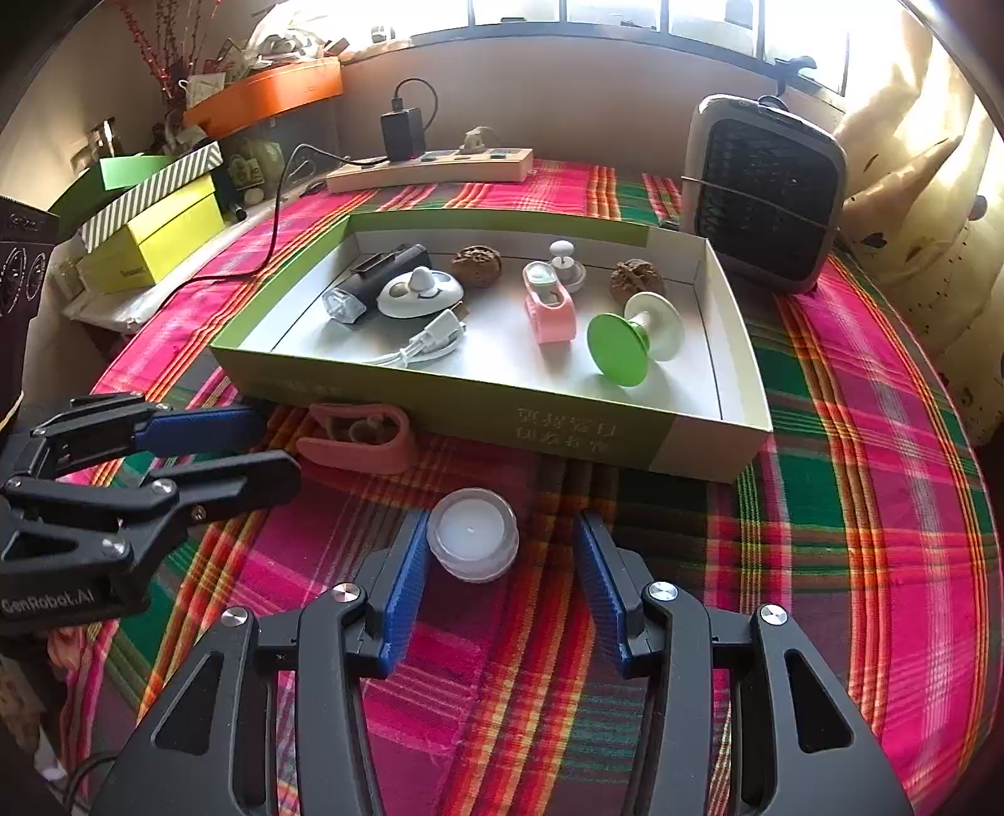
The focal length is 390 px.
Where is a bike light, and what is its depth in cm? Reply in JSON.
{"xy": [371, 283], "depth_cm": 19.5}
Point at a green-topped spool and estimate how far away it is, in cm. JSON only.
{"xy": [622, 349], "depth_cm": 15.0}
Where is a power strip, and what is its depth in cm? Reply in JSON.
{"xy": [433, 173], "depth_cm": 36.8}
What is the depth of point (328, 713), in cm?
4.4
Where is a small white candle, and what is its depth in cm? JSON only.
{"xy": [472, 532], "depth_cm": 11.2}
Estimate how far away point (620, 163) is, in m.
0.447
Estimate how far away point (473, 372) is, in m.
0.174
